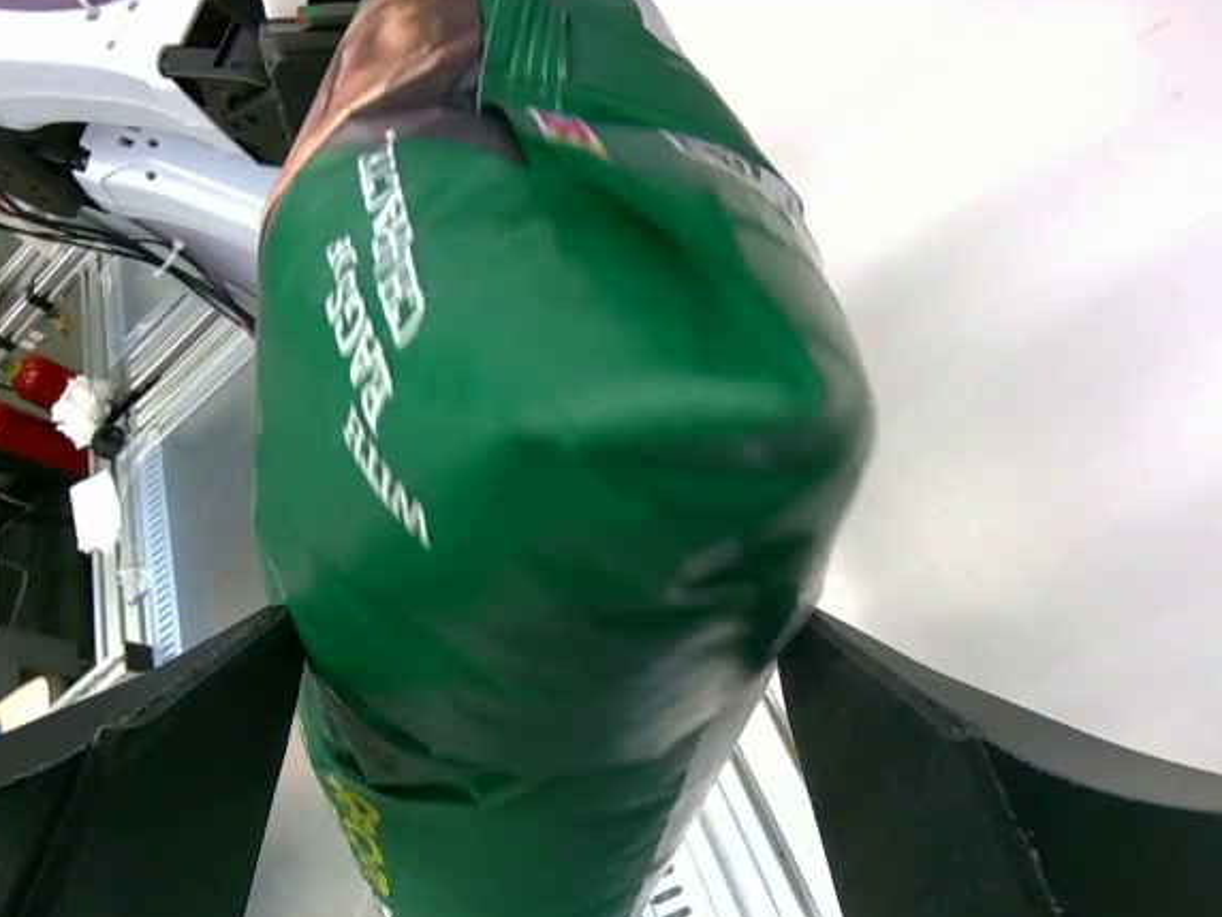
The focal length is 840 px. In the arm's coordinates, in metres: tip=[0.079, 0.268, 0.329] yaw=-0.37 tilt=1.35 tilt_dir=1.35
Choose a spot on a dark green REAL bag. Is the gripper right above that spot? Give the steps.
Dark green REAL bag: at (565, 400)
Where the gripper would land: (536, 620)
Error right in the image ≈ 0.041 m
Error up in the image ≈ 0.001 m
Image right, in the arm's axes = (cos(yaw), sin(yaw)) = (cos(-0.37), sin(-0.37)) = (0.932, -0.362)
Image up, in the arm's axes = (-sin(yaw), cos(yaw)) = (0.362, 0.932)
Move = error right × image right + error up × image up = 0.041 × (0.932, -0.362) + 0.001 × (0.362, 0.932) = (0.039, -0.014) m
Target = tip + move = (0.079, 0.268) + (0.039, -0.014) = (0.118, 0.254) m
Length of the move = √(0.039² + (-0.014)²) = 0.041 m
Lined up (within 0.02 m)? 0.041 ≥ 0.02, so no
